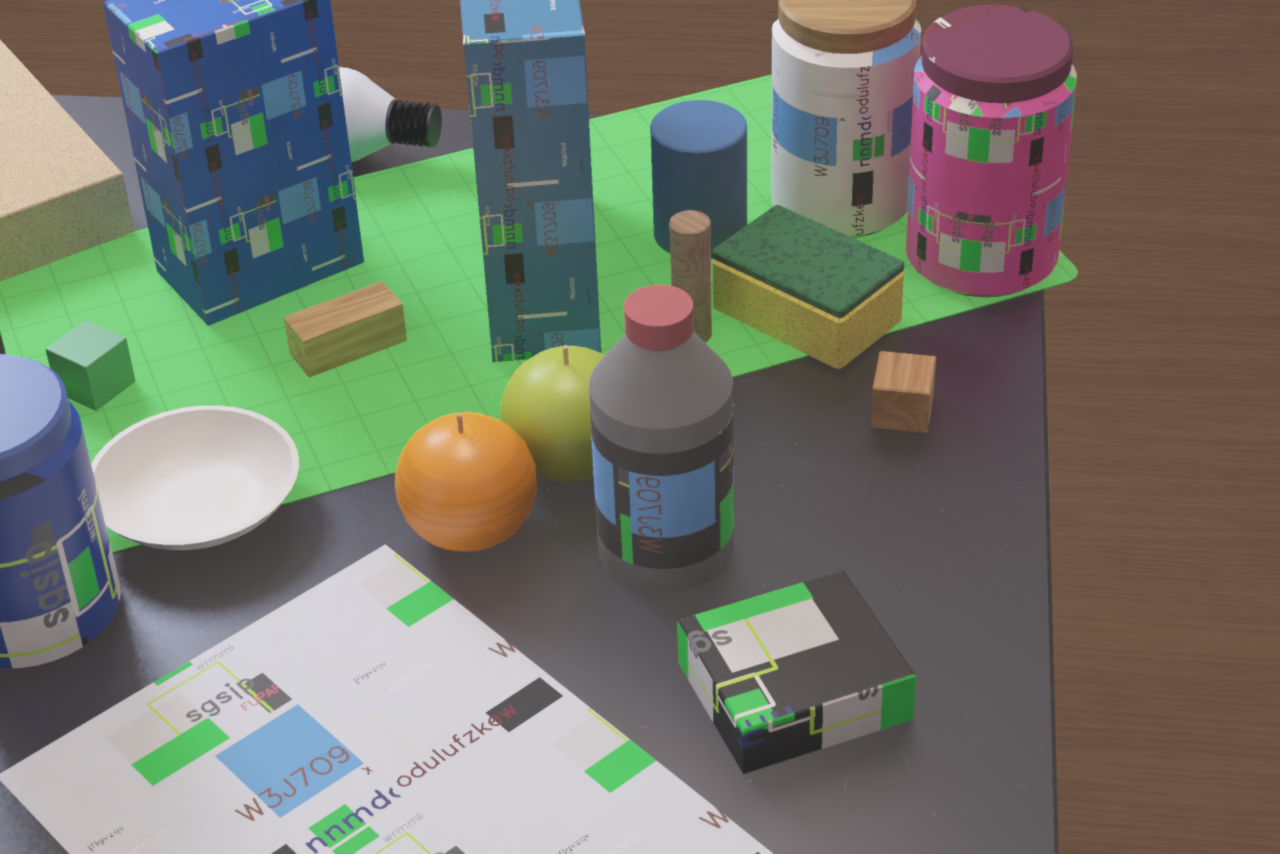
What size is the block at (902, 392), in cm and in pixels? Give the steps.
Actual size ≈ 3.8 cm
Edges: (899, 429), (907, 354)
Size in pixels = √((907 - 899)² + (429 - 354)²) = 75 px
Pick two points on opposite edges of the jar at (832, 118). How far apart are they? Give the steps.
Actual size ≈ 7.4 cm
Edges: (772, 118), (911, 119)
Size in pixels = √((911 - 772)² + (119 - 118)²) = 139 px
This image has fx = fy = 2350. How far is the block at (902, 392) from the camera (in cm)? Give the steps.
Depth = focal length · actual size / size in pixels = 2350 · 3.8 / 75 = 119.1 cm
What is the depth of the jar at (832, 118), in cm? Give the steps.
Depth = focal length · actual size / size in pixels = 2350 · 7.4 / 139 = 125.1 cm
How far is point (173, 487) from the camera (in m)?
1.143
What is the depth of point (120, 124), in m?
1.408
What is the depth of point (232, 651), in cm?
106.1
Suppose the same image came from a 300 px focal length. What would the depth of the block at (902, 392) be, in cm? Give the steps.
Depth = focal length · actual size / size in pixels = 300 · 3.8 / 75 = 15.2 cm
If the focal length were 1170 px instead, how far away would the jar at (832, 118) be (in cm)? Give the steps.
Depth = focal length · actual size / size in pixels = 1170 · 7.4 / 139 = 62.3 cm
